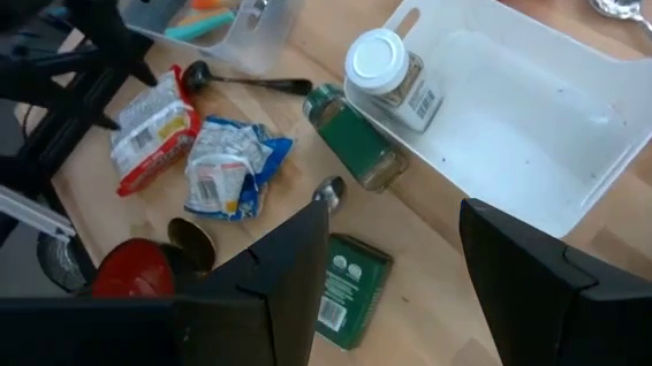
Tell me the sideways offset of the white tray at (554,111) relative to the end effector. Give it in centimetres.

right 14 centimetres

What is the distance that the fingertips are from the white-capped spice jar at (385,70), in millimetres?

around 165 millimetres

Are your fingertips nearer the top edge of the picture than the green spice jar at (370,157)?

no

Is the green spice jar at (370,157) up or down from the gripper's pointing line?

down

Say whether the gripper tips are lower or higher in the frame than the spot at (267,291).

higher

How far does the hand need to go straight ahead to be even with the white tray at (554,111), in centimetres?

around 21 centimetres

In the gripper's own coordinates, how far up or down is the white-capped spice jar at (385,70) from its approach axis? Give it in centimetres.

up 2 centimetres

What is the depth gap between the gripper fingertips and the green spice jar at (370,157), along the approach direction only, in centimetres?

around 20 centimetres

